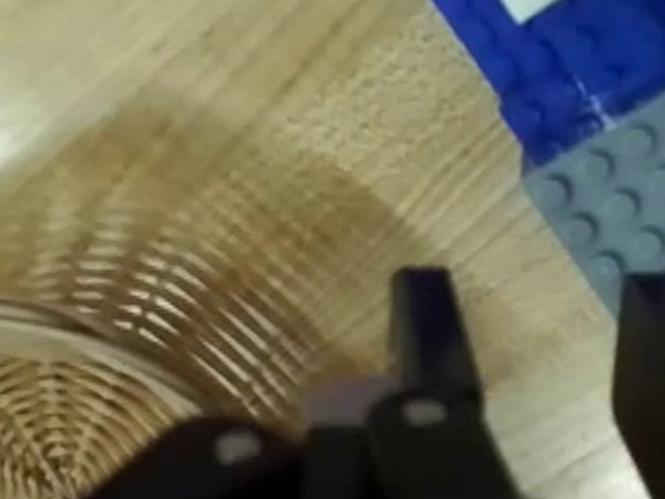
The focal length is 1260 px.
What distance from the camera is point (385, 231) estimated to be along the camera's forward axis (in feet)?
0.93

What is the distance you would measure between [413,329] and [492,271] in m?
0.14

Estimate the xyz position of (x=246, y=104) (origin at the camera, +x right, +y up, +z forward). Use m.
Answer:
(-0.019, 0.032, 0.279)

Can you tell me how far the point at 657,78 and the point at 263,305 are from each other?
0.12 meters

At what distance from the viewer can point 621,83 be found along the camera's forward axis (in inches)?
8.22

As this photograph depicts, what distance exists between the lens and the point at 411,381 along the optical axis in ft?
0.44

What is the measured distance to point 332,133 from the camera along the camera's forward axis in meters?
0.28

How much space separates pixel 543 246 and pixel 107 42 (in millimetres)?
107

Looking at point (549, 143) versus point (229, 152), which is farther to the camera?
point (229, 152)

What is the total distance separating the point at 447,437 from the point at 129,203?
0.18m

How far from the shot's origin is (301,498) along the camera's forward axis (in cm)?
12.1

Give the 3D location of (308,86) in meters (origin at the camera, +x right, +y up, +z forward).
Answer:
(-0.005, 0.036, 0.275)

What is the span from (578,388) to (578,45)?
105 mm

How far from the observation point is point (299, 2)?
26.8 cm

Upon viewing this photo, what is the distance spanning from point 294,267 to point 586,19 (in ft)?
0.35

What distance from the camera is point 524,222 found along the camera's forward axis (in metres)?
0.28

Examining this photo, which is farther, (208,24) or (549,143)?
(208,24)

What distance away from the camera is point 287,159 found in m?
0.28

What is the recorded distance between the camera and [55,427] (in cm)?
31.7

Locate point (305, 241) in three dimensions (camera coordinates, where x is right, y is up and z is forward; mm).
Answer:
(-6, 2, 289)
